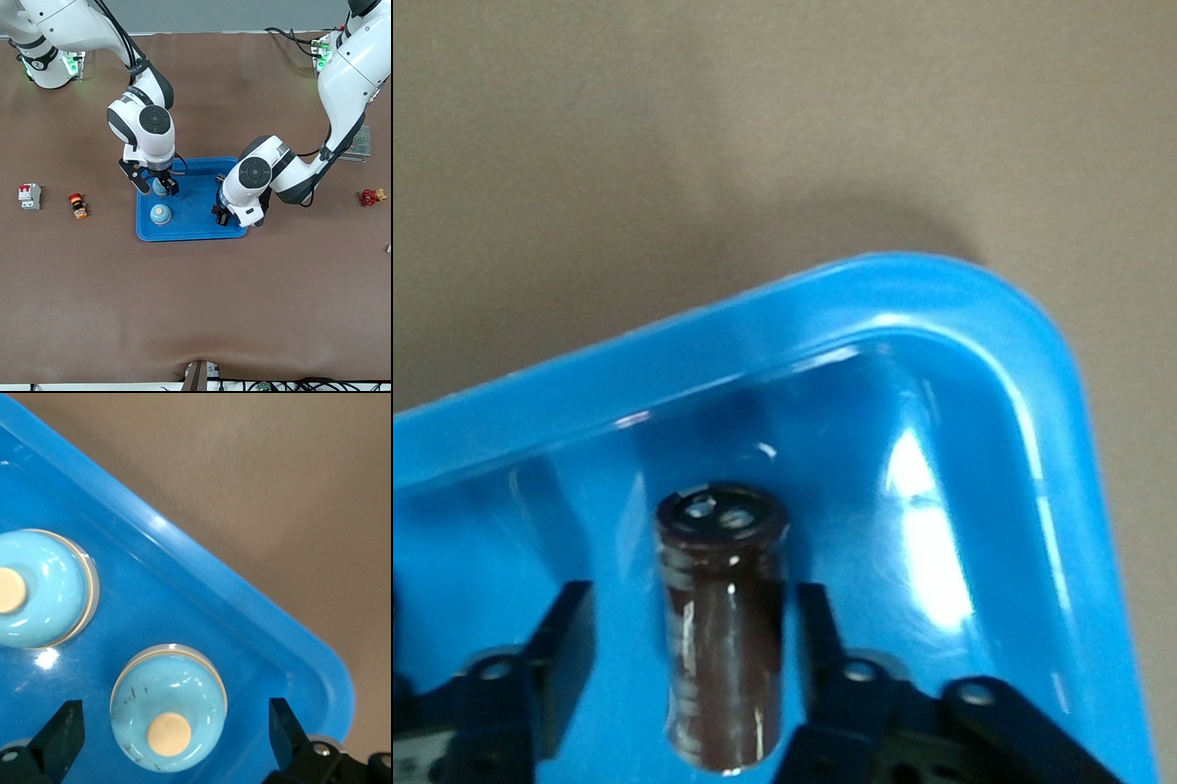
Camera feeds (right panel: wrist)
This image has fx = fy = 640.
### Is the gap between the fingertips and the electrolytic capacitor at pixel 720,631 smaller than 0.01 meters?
no

